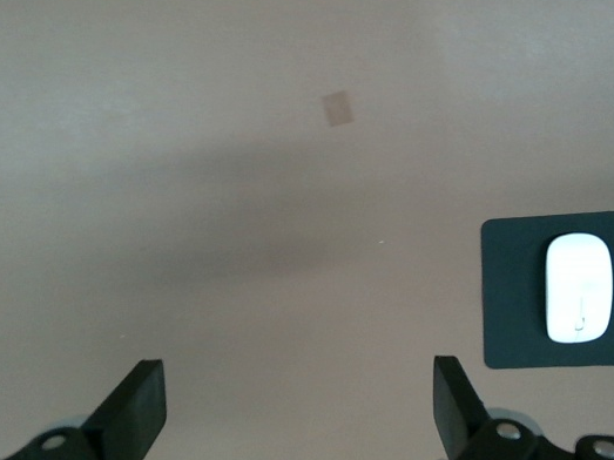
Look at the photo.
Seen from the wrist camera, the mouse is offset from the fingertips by 24.1 centimeters right.
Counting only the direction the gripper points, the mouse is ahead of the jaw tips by 25.6 centimeters.
